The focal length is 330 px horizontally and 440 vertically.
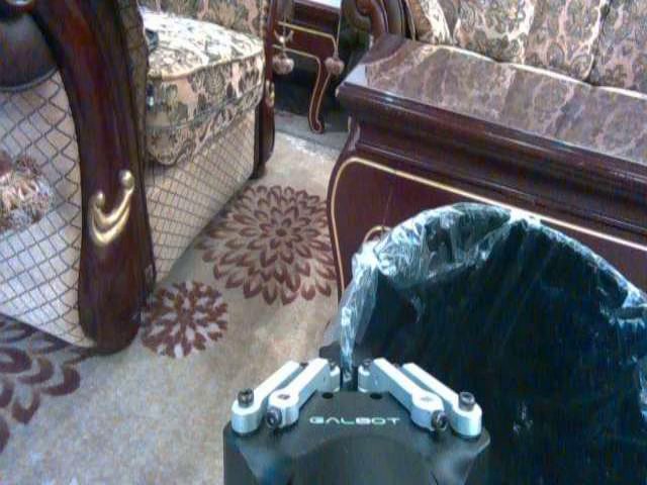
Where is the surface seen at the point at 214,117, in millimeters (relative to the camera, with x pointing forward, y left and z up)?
(830, 294, 244)

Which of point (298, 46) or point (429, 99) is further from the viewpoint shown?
point (298, 46)

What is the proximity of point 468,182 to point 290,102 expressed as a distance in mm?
1465

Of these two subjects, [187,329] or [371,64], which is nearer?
[371,64]

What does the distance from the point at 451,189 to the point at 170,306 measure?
0.724 metres

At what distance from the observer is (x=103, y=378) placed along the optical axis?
695mm

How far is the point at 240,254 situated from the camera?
1.046 m

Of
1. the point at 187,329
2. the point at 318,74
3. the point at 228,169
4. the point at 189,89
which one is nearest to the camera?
the point at 189,89

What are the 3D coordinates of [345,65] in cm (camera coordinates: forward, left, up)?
(166.4, -7.8, 68.8)

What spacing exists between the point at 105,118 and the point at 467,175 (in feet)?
2.110

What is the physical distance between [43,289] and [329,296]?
66.1cm

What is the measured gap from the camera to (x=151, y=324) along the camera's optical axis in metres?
0.808

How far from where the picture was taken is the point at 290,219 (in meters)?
1.234

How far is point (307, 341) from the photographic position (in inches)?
33.93

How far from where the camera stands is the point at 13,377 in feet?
2.163

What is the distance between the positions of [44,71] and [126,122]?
0.141m

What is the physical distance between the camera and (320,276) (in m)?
1.044

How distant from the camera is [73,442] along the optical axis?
1.974 feet

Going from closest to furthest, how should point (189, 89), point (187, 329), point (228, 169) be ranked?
point (189, 89) < point (187, 329) < point (228, 169)

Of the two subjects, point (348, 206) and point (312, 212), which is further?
point (312, 212)

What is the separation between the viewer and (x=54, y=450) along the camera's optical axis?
1.928 ft

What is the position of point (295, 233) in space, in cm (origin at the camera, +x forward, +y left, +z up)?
(117.9, 12.3, 3.0)

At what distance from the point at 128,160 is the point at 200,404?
403 millimetres
